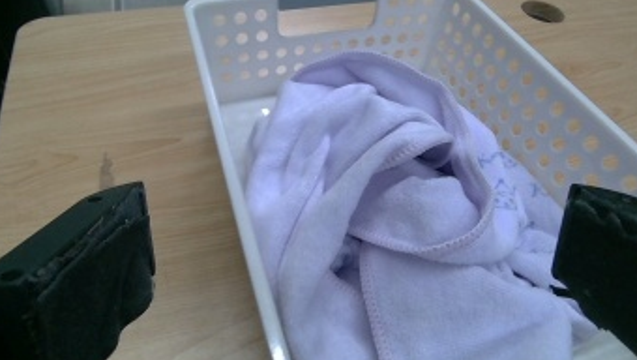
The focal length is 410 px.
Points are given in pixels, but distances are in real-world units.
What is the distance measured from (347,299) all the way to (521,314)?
7.7 centimetres

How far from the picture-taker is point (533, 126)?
0.891 feet

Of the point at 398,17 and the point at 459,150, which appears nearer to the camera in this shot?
the point at 459,150

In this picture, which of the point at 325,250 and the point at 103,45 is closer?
the point at 325,250

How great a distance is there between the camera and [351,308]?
0.647 ft

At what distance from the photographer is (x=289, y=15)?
0.416 metres

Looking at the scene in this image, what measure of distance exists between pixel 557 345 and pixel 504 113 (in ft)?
0.574

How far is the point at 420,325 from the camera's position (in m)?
0.178

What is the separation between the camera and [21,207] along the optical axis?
25.3 centimetres

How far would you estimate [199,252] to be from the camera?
0.245 metres

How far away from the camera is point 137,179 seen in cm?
27.5

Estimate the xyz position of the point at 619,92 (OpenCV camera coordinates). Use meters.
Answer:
(0.283, -0.082, 0.388)

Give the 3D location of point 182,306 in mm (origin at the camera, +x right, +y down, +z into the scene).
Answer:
(-76, 70, 223)

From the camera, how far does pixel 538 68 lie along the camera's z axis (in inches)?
10.31

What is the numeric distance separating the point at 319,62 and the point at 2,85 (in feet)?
4.075

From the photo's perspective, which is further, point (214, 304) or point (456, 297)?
point (214, 304)

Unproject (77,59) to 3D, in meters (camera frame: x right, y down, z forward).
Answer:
(-0.210, -0.105, 0.351)

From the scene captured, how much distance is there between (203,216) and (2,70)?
3.996 feet

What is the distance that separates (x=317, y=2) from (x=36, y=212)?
0.237 meters

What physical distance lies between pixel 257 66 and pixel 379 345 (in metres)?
0.224

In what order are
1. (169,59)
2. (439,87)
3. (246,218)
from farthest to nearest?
(169,59), (439,87), (246,218)

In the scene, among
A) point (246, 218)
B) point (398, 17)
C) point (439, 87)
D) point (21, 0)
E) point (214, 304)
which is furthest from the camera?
point (21, 0)

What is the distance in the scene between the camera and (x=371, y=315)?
187 mm
